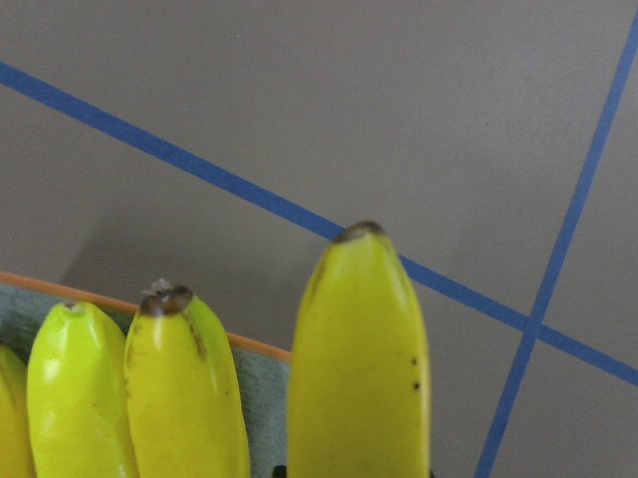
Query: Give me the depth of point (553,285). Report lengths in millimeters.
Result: That's 297 millimeters.
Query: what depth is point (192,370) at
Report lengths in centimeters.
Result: I'd say 15.9 centimeters.
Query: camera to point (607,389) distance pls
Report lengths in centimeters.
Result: It's roughly 30.3 centimeters from the lens.
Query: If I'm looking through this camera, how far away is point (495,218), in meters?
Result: It's roughly 0.289 meters from the lens.
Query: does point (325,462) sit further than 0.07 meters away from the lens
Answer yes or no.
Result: Yes
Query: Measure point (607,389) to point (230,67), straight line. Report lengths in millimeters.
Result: Roughly 311 millimeters.
